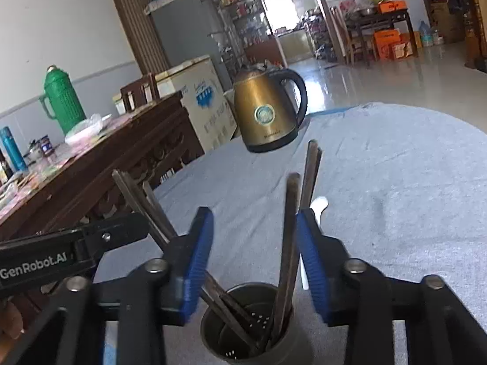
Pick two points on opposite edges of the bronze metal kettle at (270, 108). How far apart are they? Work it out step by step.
Real size ≈ 20.7 cm
Edges: (269, 71), (273, 149)
Apparent size = √((273 − 269)² + (149 − 71)²) = 78 px
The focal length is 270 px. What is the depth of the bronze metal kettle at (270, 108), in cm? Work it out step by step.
Depth = focal length × real size / apparent size = 270 × 20.7 / 78 = 71.7 cm
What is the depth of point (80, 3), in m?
1.77
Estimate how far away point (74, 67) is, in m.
1.67
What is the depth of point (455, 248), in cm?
25.0
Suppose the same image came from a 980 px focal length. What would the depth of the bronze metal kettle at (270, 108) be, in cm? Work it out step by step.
Depth = focal length × real size / apparent size = 980 × 20.7 / 78 = 260.1 cm
